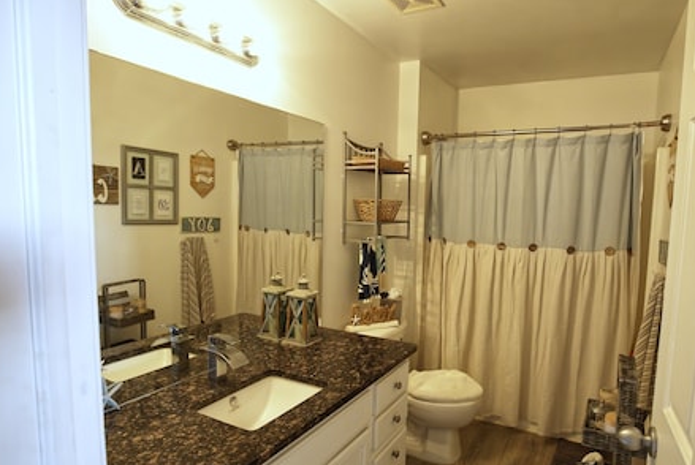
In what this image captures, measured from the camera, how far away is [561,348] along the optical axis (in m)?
2.52

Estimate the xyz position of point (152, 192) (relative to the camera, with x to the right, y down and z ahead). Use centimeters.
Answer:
(-64, -13, 147)

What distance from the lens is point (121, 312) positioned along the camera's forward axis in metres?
1.40

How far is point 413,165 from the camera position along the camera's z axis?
286 centimetres

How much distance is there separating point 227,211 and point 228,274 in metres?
0.26

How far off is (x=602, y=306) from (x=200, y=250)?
227 centimetres

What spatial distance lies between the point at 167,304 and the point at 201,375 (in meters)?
0.28

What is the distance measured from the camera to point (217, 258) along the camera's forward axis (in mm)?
1728

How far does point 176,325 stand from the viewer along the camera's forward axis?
61.9 inches

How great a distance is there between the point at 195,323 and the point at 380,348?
77 centimetres

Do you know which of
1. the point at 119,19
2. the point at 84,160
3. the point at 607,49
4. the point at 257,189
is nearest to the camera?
the point at 84,160

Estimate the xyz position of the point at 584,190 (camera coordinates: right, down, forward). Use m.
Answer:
(1.46, -0.25, 2.42)

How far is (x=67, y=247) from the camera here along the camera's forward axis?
0.52m

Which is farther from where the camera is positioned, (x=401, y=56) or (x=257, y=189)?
(x=401, y=56)

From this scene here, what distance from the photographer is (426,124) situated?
2937mm

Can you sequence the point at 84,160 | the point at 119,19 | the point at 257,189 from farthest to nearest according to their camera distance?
the point at 257,189 > the point at 119,19 > the point at 84,160

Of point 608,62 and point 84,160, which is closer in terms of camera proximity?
point 84,160

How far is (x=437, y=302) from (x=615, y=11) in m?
1.97

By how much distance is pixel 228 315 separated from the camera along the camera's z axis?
70.8 inches

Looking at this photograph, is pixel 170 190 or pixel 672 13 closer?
pixel 170 190

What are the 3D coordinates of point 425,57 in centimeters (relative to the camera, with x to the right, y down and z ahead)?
(52, -113, 275)

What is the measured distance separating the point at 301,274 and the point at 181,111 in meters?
0.91

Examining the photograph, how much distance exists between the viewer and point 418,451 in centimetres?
234
